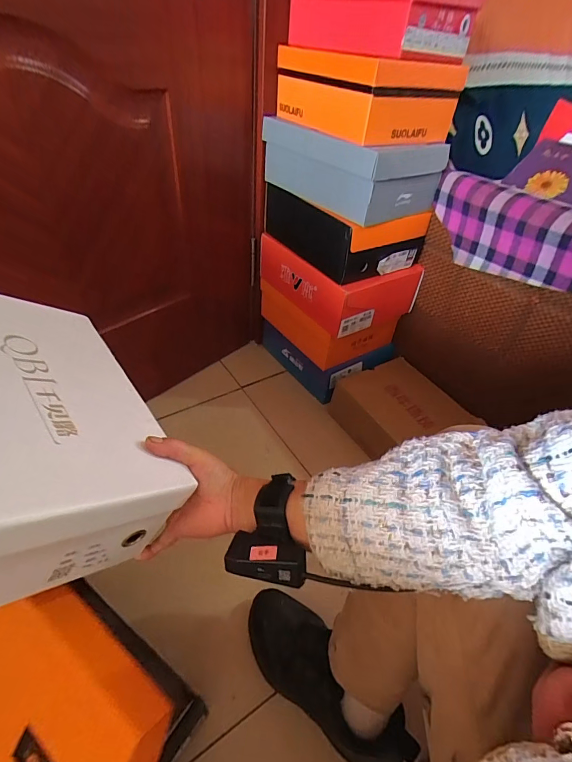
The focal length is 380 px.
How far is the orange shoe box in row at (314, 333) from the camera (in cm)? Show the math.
Edge pixels: (260, 302), (391, 341)
Actual size ≈ 36.7 cm
Apparent size = √((391 − 260)² + (341 − 302)²) = 137 px
Depth = focal length × actual size ÷ apparent size = 380 × 36.7 ÷ 137 = 101.8 cm
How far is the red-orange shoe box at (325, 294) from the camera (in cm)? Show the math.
Edge pixels: (261, 275), (413, 306)
Actual size ≈ 38.1 cm
Apparent size = √((413 − 261)² + (306 − 275)²) = 155 px
Depth = focal length × actual size ÷ apparent size = 380 × 38.1 ÷ 155 = 93.4 cm
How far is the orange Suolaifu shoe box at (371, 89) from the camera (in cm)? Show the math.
Edge pixels: (276, 89), (456, 109)
Actual size ≈ 33.2 cm
Apparent size = √((456 − 276)² + (109 − 89)²) = 181 px
Depth = focal length × actual size ÷ apparent size = 380 × 33.2 ÷ 181 = 69.7 cm
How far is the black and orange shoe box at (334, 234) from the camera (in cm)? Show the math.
Edge pixels: (264, 224), (421, 253)
Actual size ≈ 36.1 cm
Apparent size = √((421 − 264)² + (253 − 224)²) = 160 px
Depth = focal length × actual size ÷ apparent size = 380 × 36.1 ÷ 160 = 85.7 cm
